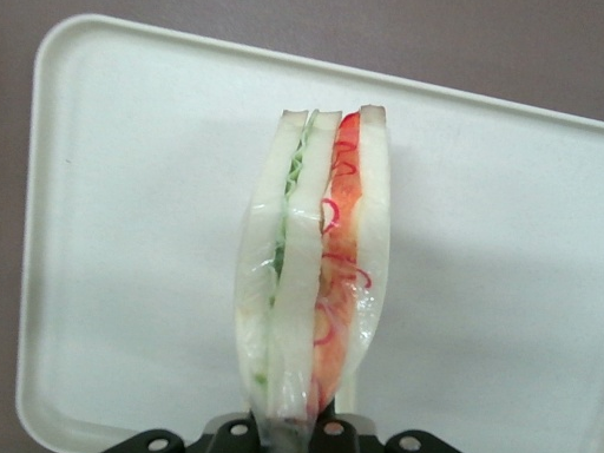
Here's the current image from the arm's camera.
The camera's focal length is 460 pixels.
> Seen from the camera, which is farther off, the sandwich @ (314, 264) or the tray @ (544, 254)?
tray
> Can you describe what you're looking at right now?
I see a wrapped sandwich with green and orange-red fillings at my black gripper, above a pale tray with rounded corners on a grey-brown surface.
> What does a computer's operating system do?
It manages the computer's hardware and lets other programs run on it.
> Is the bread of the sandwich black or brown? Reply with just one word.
White
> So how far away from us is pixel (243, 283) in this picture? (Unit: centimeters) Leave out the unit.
15.6
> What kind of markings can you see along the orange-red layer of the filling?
Thin, curly pinkish-red strands run along the orange-red layer.
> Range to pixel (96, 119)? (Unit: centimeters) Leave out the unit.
27.2
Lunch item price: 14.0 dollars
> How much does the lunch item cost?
The lunch item costs 14.0 dollars.
